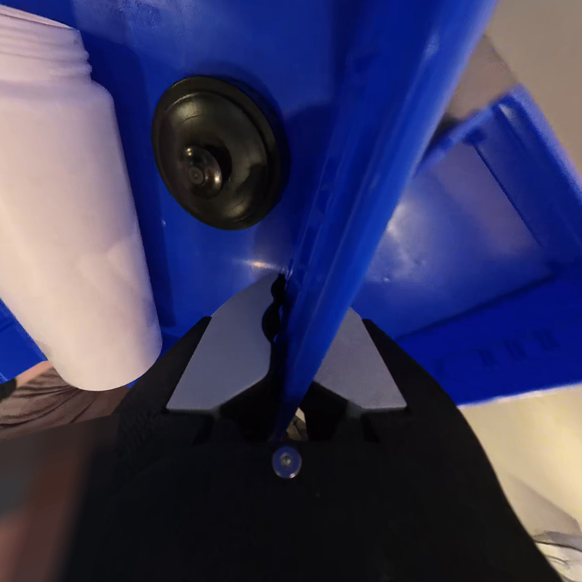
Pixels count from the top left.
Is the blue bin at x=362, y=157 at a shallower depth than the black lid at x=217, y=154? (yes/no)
yes
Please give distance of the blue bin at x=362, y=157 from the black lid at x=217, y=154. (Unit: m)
0.077 metres
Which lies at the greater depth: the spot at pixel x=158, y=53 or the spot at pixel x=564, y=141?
the spot at pixel x=564, y=141
